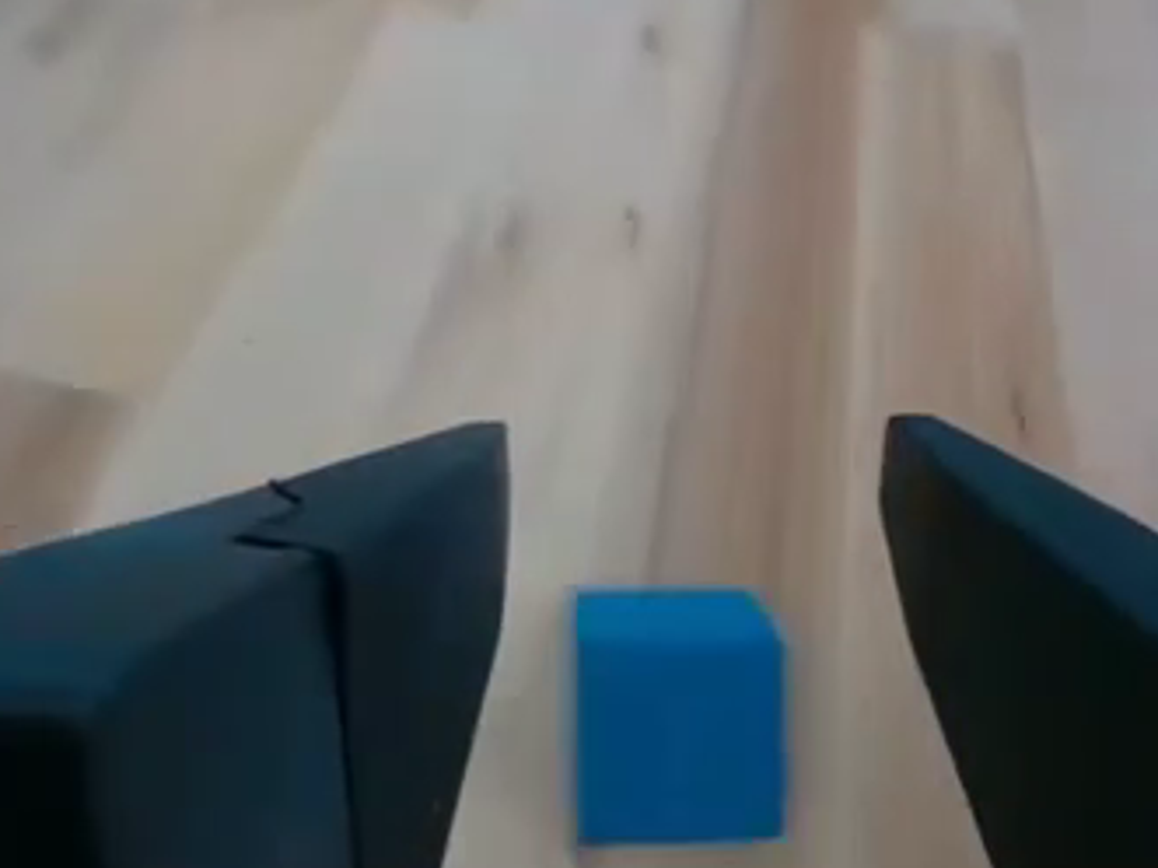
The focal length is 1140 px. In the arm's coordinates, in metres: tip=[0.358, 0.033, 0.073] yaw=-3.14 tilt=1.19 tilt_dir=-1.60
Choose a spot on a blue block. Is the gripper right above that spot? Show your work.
Blue block: pixel (683, 659)
Going straight down, the gripper lands at: (625, 816)
Error right in the image ≈ 0.009 m
Error up in the image ≈ 0.019 m
Image right, in the arm's axes = (cos(yaw), sin(yaw)) = (cos(-3.14), sin(-3.14)) = (-1.000, -0.002)
Image up, in the arm's axes = (-sin(yaw), cos(yaw)) = (0.002, -1.000)
Move = error right · image right + error up · image up = 0.009 · (-1.000, -0.002) + 0.019 · (0.002, -1.000) = (-0.009, -0.019) m
Goal = tip + move = (0.358, 0.033) + (-0.009, -0.019) = (0.349, 0.014) m
Length of the move = √((-0.009)² + (-0.019)²) = 0.021 m
Lined up (within 0.02 m)? 0.021 ≥ 0.02, so no
